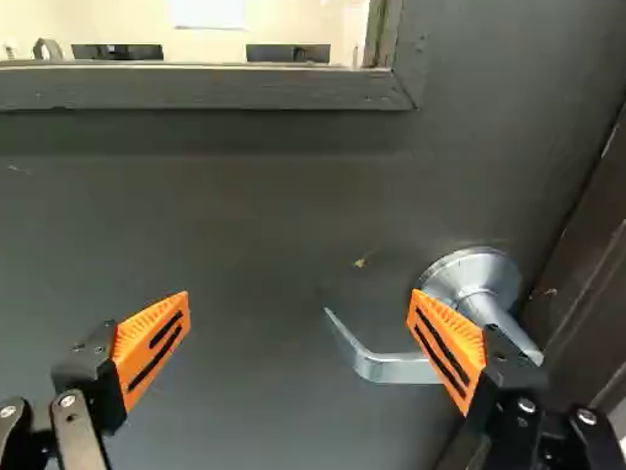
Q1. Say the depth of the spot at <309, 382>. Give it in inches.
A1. 11.9 in.

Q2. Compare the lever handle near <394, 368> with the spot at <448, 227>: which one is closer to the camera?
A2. The lever handle near <394, 368>.

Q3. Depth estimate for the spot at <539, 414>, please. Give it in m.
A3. 0.107 m.

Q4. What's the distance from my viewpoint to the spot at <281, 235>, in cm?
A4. 21.8 cm.

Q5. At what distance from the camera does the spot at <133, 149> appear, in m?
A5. 0.177 m.

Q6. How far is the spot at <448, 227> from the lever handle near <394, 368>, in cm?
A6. 11.1 cm.

